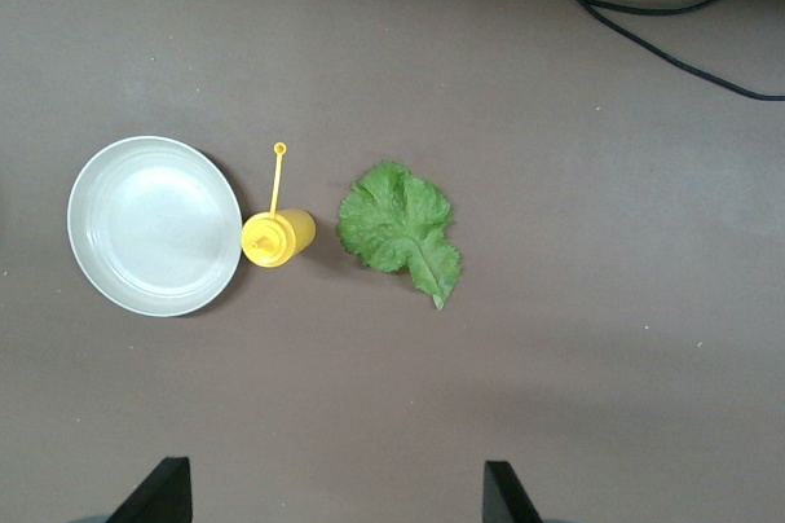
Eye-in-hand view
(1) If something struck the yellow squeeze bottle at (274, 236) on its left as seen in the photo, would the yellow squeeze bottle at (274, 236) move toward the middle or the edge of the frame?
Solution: the middle
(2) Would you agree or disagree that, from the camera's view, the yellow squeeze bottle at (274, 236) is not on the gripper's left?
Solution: disagree
